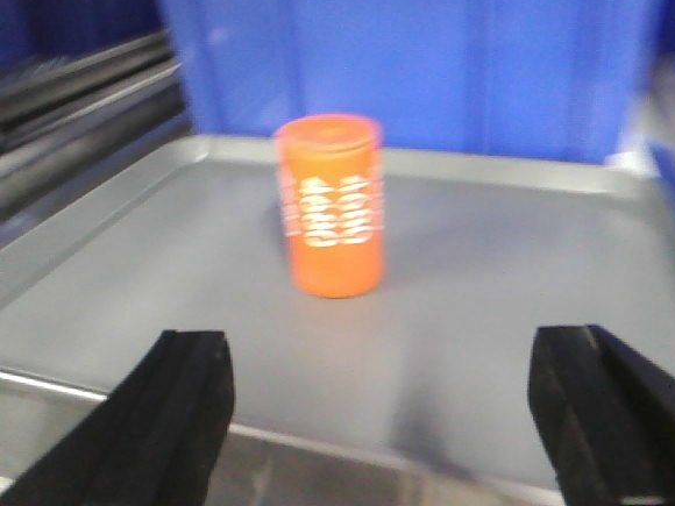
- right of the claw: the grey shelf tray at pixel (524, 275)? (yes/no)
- Yes
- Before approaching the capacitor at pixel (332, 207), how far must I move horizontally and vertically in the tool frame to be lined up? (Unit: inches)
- The sideways and vertical offset from the gripper's axis to the capacitor at pixel (332, 207) is 0.7 in to the left and 1.0 in down.
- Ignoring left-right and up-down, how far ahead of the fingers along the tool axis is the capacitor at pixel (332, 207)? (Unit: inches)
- 5.8 in.
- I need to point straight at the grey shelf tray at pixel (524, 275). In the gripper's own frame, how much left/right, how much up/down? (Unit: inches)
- Shift 3.3 in to the right and 2.9 in down.
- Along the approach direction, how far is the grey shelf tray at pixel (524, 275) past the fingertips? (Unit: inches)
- The grey shelf tray at pixel (524, 275): 6.9 in.
